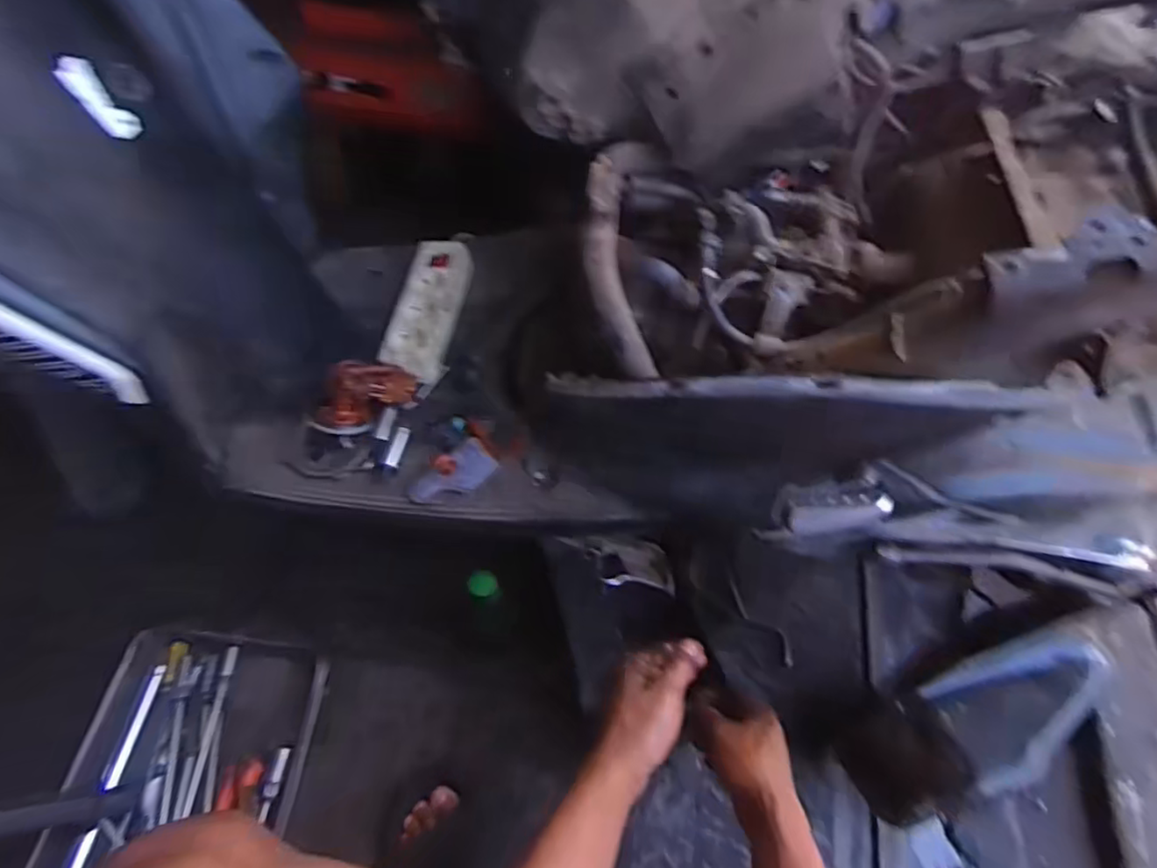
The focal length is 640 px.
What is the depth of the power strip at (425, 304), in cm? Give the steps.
Edges: (459, 241), (416, 379)
Actual span ≈ 17.0 cm
Apparent span = sqrt((459 - 416)^2 + (379 - 241)^2) = 145 px
Distance from the camera = focal length * actual span / apparent span = 640 * 17.0 / 145 = 75.0 cm
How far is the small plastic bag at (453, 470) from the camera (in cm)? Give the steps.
Edges: (411, 501), (490, 451)
Actual span ≈ 9.3 cm
Apparent span = sqrt((490 - 411)^2 + (501 - 451)^2) = 93 px
Distance from the camera = focal length * actual span / apparent span = 640 * 9.3 / 93 = 64.0 cm
